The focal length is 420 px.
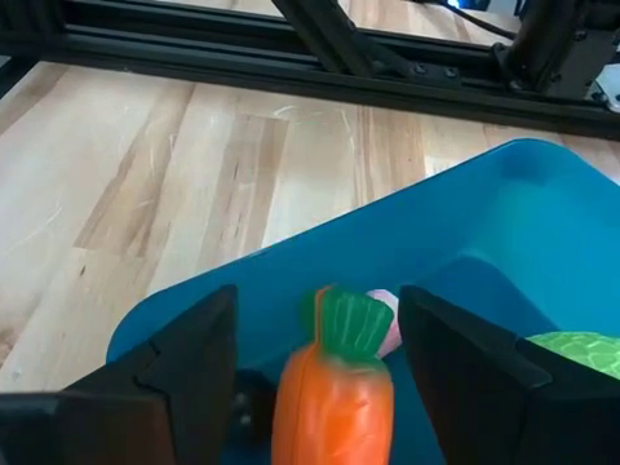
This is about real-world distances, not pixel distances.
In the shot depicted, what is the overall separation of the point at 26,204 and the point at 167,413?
201 mm

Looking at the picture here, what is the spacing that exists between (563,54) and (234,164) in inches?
8.38

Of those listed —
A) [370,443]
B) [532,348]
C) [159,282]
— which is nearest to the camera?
[532,348]

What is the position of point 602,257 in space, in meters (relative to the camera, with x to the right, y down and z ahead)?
(0.117, 0.010, 0.173)

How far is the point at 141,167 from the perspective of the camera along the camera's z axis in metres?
0.23

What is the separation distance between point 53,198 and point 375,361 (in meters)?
0.18

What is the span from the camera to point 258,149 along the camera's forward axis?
25.3cm

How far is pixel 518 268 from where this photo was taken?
0.676 ft

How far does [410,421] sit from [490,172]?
0.340ft

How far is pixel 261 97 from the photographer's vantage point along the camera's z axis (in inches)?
11.23

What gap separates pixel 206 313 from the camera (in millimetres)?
84

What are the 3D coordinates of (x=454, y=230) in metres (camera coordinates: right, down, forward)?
(0.064, -0.001, 0.192)

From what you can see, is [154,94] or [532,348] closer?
[532,348]

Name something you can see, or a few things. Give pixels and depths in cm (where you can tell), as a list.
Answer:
- leafy vegetable [599, 359]
- carrot [332, 386]: 12.4 cm

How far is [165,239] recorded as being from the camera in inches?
8.00

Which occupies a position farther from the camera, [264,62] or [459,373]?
[264,62]

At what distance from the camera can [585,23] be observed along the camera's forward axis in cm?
25.0

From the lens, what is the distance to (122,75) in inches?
11.26
